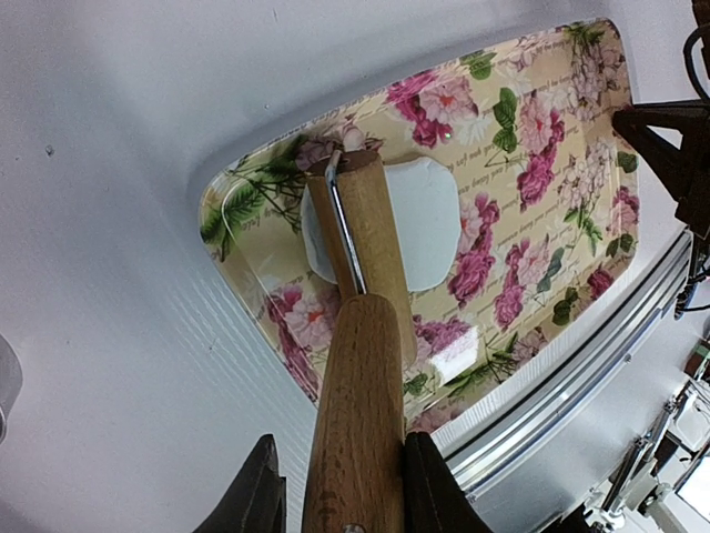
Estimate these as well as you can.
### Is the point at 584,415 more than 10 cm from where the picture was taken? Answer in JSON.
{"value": true}

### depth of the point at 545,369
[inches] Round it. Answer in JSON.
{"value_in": 12}

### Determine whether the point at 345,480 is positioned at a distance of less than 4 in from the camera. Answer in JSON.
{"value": true}

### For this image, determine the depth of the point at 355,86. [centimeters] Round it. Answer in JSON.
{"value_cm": 16}

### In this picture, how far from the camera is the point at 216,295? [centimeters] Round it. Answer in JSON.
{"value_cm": 17}

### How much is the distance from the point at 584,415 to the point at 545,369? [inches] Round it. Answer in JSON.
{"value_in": 6}

